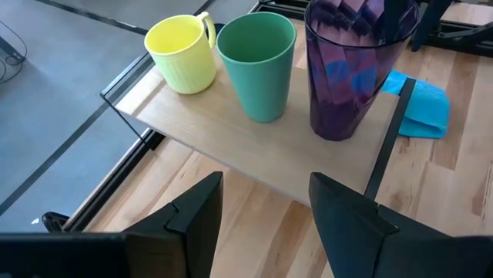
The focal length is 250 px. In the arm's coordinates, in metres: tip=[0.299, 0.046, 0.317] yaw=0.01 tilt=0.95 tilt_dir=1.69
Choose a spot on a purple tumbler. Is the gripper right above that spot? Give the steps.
Purple tumbler: at (350, 73)
Spot straight below the gripper: (287, 272)
Error right in the image: about 0.070 m
Error up in the image: about 0.122 m
Image right, in the arm's axes = (cos(yaw), sin(yaw)) = (cos(0.01), sin(0.01)) = (1.000, 0.010)
Image up, in the arm's axes = (-sin(yaw), cos(yaw)) = (-0.010, 1.000)
Move = error right * image right + error up * image up = 0.070 * (1.000, 0.010) + 0.122 * (-0.010, 1.000) = (0.069, 0.123) m
New position = tip + move = (0.299, 0.046) + (0.069, 0.123) = (0.368, 0.169) m
Length of the move = sqrt(0.069^2 + 0.123^2) = 0.141 m
Lined up (within 0.02 m)? 0.141 >= 0.02, so no
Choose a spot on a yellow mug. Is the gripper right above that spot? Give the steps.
Yellow mug: at (183, 52)
Spot straight below the gripper: (287, 272)
Error right in the image: about -0.111 m
Error up in the image: about 0.233 m
Image right, in the arm's axes = (cos(yaw), sin(yaw)) = (cos(0.01), sin(0.01)) = (1.000, 0.010)
Image up, in the arm's axes = (-sin(yaw), cos(yaw)) = (-0.010, 1.000)
Move = error right * image right + error up * image up = -0.111 * (1.000, 0.010) + 0.233 * (-0.010, 1.000) = (-0.113, 0.232) m
New position = tip + move = (0.299, 0.046) + (-0.113, 0.232) = (0.186, 0.278) m
Length of the move = sqrt((-0.113)^2 + 0.232^2) = 0.258 m
Lined up (within 0.02 m)? 0.258 >= 0.02, so no
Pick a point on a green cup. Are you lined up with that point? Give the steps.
Green cup: at (258, 66)
Spot straight below the gripper: (287, 272)
Error right in the image: about -0.009 m
Error up in the image: about 0.153 m
Image right, in the arm's axes = (cos(yaw), sin(yaw)) = (cos(0.01), sin(0.01)) = (1.000, 0.010)
Image up, in the arm's axes = (-sin(yaw), cos(yaw)) = (-0.010, 1.000)
Move = error right * image right + error up * image up = -0.009 * (1.000, 0.010) + 0.153 * (-0.010, 1.000) = (-0.011, 0.153) m
New position = tip + move = (0.299, 0.046) + (-0.011, 0.153) = (0.288, 0.199) m
Length of the move = sqrt((-0.011)^2 + 0.153^2) = 0.153 m
Lined up (within 0.02 m)? 0.153 >= 0.02, so no
